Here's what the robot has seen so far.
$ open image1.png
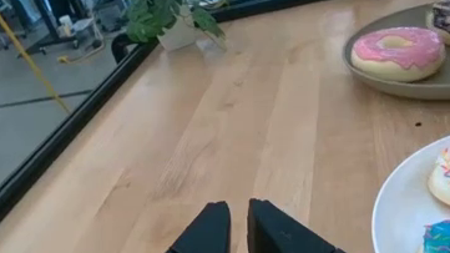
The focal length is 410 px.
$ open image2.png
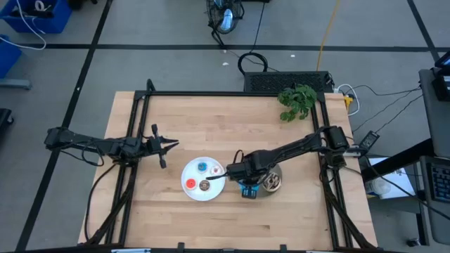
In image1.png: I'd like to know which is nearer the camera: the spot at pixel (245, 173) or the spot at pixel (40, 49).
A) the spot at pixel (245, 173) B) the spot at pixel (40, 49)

A

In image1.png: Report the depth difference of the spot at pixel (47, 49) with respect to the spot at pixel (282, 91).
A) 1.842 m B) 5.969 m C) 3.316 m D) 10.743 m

C

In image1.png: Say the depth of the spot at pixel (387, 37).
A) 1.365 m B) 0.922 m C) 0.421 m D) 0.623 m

C

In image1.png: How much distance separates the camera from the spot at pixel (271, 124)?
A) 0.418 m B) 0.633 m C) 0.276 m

A

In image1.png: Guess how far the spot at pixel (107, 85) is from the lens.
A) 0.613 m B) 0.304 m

A

